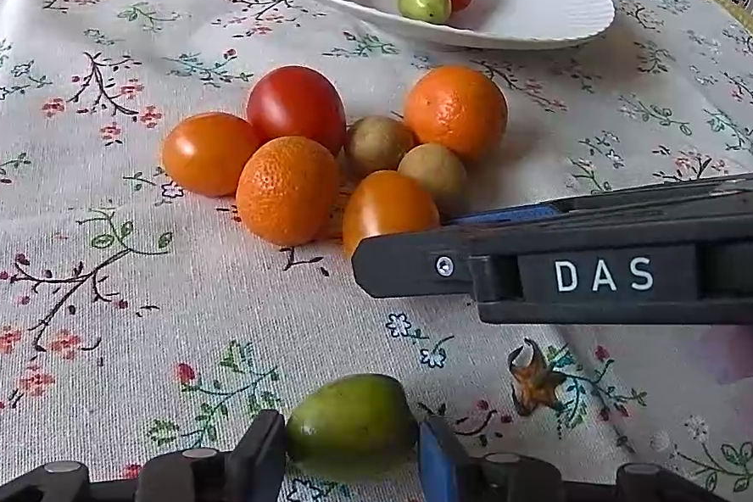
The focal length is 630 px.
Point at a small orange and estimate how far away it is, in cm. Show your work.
Position in the image: (291, 178)
Endpoints: (269, 241), (304, 137)
Size in the image = √((304 − 269)² + (241 − 137)²) = 110 px
Actual size ≈ 3.4 cm
Depth = focal length × actual size / size in the image = 630 × 3.4 / 110 = 19.5 cm
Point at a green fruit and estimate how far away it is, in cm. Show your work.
Position in the image: (352, 431)
Endpoints: (330, 383), (368, 477)
Size in the image = √((368 − 330)² + (477 − 383)²) = 101 px
Actual size ≈ 2.2 cm
Depth = focal length × actual size / size in the image = 630 × 2.2 / 101 = 13.7 cm
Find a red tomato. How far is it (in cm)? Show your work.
Position in the image: (291, 102)
Endpoints: (248, 96), (344, 116)
Size in the image = √((344 − 248)² + (116 − 96)²) = 98 px
Actual size ≈ 3.4 cm
Depth = focal length × actual size / size in the image = 630 × 3.4 / 98 = 21.9 cm
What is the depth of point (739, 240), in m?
0.08
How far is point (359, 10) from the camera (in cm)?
23.8
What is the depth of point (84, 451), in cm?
14.8
